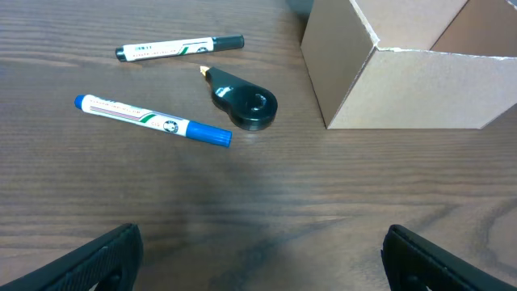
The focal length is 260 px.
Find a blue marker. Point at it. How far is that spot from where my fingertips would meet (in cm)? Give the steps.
Where the fingertips would meet: at (257, 239), depth ≈ 9.5 cm
Blue marker: at (102, 107), depth ≈ 22.5 cm
Ahead = object depth - fingertip depth = 22.5 - 9.5 = 13.0 cm
Right of the fingertips ≈ -13.5 cm
Down from the fingertips ≈ -6.7 cm
Straight-line distance = √(ahead² + right² + down²) = √(13.0² + (-13.5)² + (-6.7)²) = 19.9 cm
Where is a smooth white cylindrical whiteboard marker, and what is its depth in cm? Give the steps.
Pixel: (132, 52)
Edge pixels: (115, 54), (243, 42)
Size in the image = √((243 - 115)² + (54 - 42)²) = 129 px
Actual size ≈ 13.9 cm
Distance = focal length × actual size / size in the image = 260 × 13.9 / 129 = 28.0 cm
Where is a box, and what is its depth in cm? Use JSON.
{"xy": [402, 75], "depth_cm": 20.8}
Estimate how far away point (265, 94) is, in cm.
25.5
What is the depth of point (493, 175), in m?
0.265
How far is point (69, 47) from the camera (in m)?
0.279
